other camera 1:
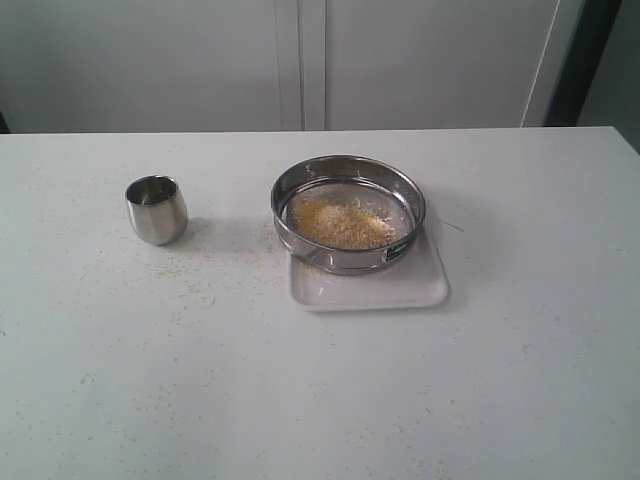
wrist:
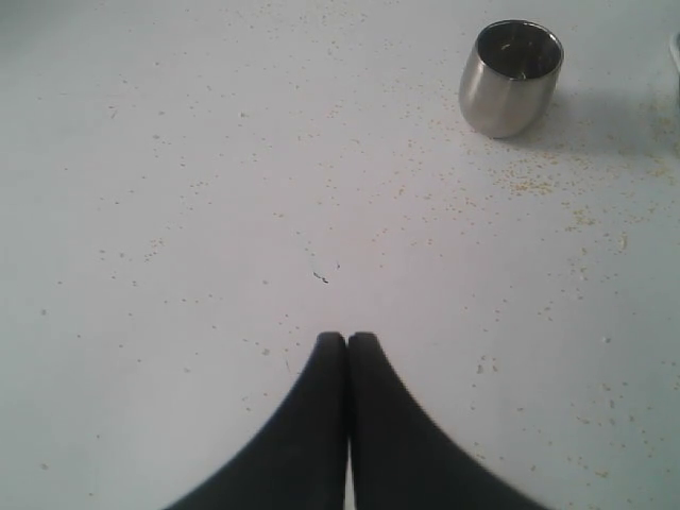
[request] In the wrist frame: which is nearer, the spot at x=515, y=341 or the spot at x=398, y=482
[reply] spot at x=398, y=482
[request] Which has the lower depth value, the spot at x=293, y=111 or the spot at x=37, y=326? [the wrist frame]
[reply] spot at x=37, y=326
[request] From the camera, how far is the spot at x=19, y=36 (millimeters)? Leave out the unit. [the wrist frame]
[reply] 546
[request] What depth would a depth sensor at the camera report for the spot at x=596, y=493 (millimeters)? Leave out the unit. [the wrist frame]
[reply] 321
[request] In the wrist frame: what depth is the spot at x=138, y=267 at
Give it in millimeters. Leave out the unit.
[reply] 407
